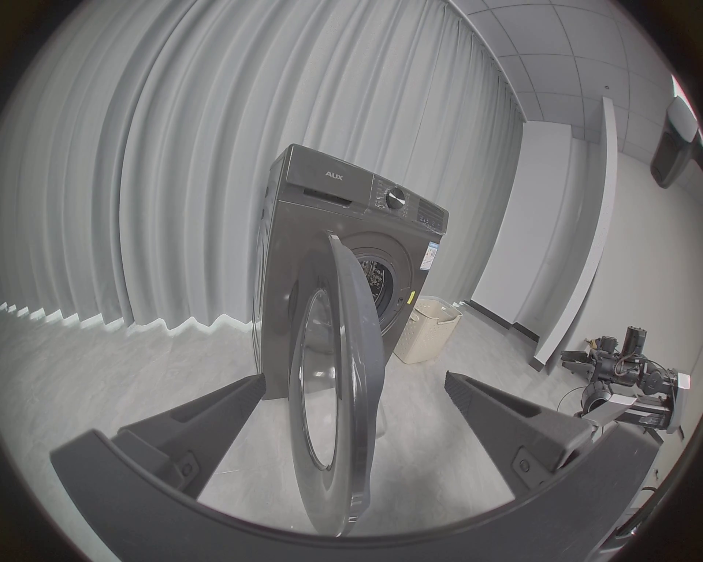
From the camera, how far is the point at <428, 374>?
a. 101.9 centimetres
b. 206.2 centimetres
a.
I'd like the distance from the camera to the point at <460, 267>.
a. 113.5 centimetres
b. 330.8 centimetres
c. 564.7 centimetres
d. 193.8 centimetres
d.
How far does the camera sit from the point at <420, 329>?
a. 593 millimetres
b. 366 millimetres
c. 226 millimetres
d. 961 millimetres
d.
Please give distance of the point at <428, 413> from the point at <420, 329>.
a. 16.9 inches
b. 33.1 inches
a.
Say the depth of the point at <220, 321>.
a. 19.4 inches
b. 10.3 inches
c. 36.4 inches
c.
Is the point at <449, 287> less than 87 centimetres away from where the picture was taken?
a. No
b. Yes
a.
